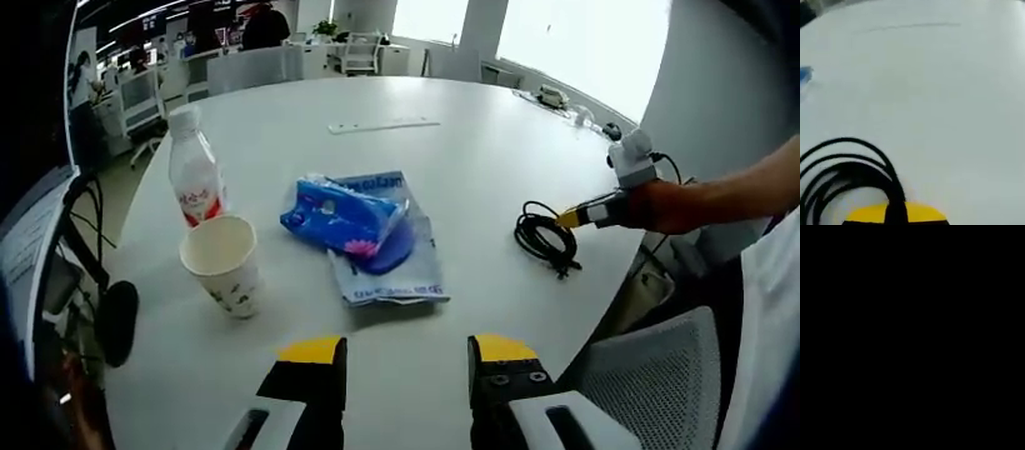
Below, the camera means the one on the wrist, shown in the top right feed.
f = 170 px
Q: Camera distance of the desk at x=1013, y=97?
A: Depth: 0.200 meters.
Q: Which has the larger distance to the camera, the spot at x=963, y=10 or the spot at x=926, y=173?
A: the spot at x=963, y=10
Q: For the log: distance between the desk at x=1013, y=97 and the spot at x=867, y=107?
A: About 0.190 meters.
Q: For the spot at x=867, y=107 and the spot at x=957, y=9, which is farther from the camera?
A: The spot at x=957, y=9, by depth.
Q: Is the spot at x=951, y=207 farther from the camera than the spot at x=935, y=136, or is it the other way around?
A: The spot at x=935, y=136, I'd say.
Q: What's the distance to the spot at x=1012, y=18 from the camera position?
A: It's 0.436 meters away.
